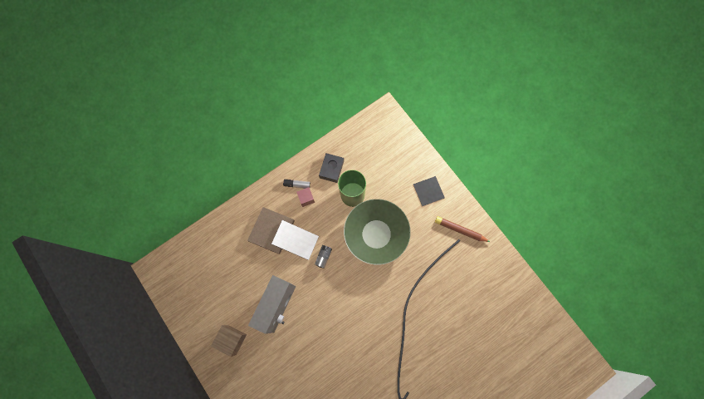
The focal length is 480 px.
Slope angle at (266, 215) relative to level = 0 degrees
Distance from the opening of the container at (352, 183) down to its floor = 9.8 centimeters
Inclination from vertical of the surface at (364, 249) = 47 degrees
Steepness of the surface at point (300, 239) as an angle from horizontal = 14 degrees
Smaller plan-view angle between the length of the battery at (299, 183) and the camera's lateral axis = 7 degrees
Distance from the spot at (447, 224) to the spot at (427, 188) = 10.3 centimeters
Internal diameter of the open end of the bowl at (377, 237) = 15.3 centimeters
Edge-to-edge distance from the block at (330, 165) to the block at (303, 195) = 3.9 centimeters
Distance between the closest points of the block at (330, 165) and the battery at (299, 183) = 2.5 centimeters
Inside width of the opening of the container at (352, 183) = 6.1 centimeters
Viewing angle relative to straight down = 14 degrees
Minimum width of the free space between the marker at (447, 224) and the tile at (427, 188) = 3.7 centimeters
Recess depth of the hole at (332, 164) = 0.8 centimeters
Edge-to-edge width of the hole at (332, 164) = 2.3 centimeters
